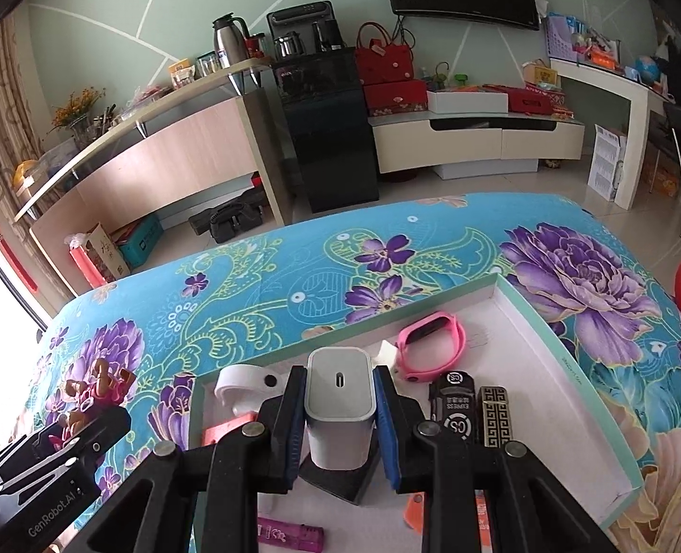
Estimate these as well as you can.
Estimate the camera's range to the spot at pixel (571, 333). I need it in centimeters. Format: JSON -> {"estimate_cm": 20.3}
Is it the purple lighter seen at (290, 534) or the spot at pixel (233, 374) that's closer to the camera? Format: JSON -> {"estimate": "purple lighter seen at (290, 534)"}
Assess if the black toy car seen at (454, 410) is at a larger distance from the camera than the spot at pixel (256, 227). Format: JSON -> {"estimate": false}
What is the distance between the camera and the shallow white box seen at (570, 376)? I need it in centimeters. Format: JSON -> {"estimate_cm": 16.2}
Which of the toy dog seen at (94, 389) and the spot at pixel (349, 120) is the camera farther from? Format: JSON -> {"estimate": "spot at pixel (349, 120)"}
Based on this photo, what's the distance between the white charger block seen at (340, 412) and the patterned lighter seen at (495, 417)? I need it in centimeters. Format: JSON -> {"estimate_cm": 12.4}
the white charger block seen at (340, 412) or the patterned lighter seen at (495, 417) nearer to camera
Format: JSON -> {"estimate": "white charger block"}
